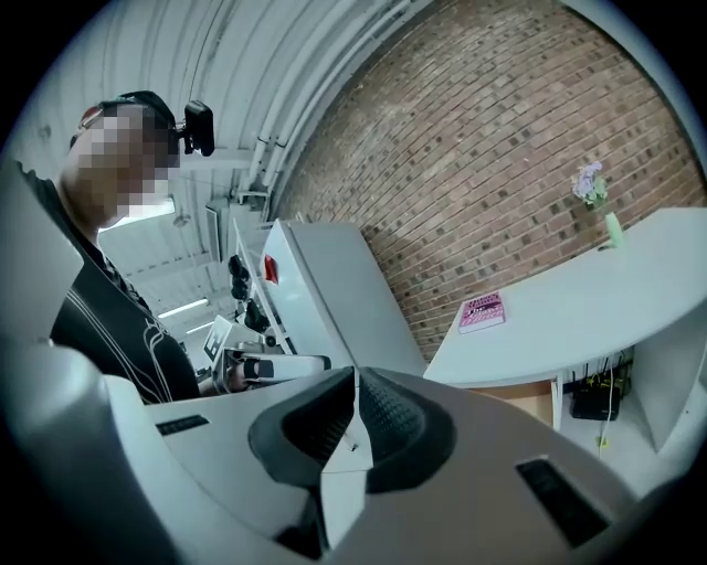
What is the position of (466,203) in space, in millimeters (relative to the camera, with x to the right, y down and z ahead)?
(586, -420, 728)

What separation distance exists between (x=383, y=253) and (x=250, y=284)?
4.138ft

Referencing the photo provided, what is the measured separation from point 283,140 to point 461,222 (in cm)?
163.1

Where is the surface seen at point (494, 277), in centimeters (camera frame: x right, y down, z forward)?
(73.9, -3.1, 73.2)

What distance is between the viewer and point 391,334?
963 mm

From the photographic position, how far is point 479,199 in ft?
2.225

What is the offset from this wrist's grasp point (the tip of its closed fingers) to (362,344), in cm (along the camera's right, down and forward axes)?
(4.6, 25.6, 69.6)

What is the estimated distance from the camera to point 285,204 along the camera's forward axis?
1.867 m

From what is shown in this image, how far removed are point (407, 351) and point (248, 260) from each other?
128.6cm

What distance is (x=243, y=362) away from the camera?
6.69 inches

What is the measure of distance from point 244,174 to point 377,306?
6.463 feet

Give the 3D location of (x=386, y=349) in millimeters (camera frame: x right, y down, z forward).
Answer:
(174, 372, 890)

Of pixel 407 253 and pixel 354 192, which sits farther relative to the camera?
pixel 354 192

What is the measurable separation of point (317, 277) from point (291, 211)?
1.450 m

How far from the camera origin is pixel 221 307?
12.842 feet

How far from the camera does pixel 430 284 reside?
3.261ft

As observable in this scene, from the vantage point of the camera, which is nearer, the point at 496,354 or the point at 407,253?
the point at 496,354

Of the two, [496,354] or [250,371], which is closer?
[250,371]

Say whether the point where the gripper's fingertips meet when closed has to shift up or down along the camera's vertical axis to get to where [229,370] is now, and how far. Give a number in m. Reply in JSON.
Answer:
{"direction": "down", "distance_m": 0.056}

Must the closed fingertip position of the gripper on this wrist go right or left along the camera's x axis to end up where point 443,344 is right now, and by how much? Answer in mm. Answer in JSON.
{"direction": "right", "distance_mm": 338}

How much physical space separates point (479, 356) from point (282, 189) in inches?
94.02

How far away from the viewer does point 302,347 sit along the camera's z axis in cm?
95.2

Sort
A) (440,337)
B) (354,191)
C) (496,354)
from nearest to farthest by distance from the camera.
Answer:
(496,354)
(440,337)
(354,191)

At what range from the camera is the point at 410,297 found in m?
1.112

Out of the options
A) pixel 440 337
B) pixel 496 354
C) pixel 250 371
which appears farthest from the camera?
pixel 440 337

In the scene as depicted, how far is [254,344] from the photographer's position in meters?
0.208

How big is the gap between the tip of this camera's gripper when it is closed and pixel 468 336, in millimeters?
603
